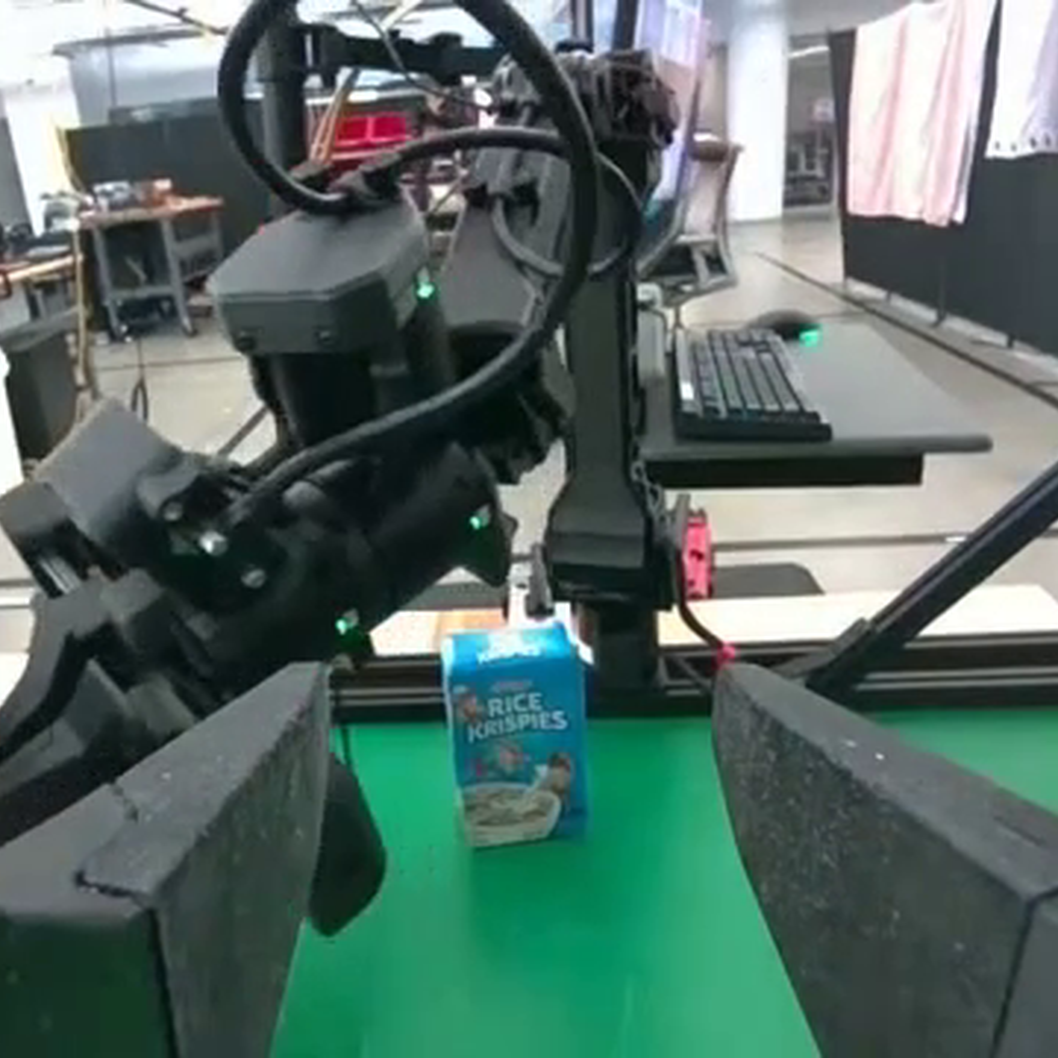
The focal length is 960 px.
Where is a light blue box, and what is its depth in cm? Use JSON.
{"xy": [509, 671], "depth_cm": 51.2}
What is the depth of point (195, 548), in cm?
25.4
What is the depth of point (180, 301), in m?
5.501
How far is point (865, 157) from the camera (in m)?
5.242
